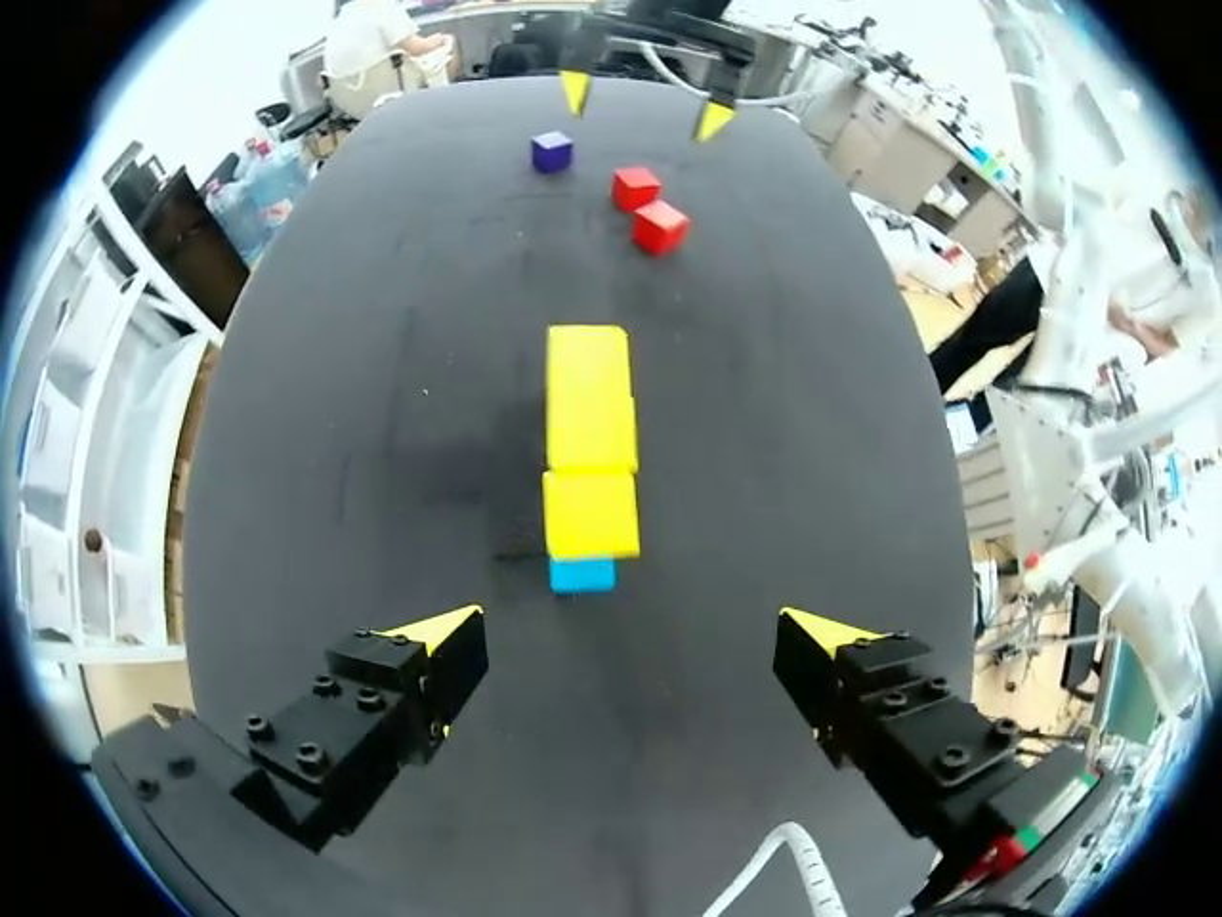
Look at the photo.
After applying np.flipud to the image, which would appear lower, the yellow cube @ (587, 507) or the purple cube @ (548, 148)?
the purple cube
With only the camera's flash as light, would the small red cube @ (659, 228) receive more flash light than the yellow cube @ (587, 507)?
no
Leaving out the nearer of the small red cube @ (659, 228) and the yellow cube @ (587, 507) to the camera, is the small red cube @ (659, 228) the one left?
yes
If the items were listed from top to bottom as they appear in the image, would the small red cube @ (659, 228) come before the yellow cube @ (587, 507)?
yes
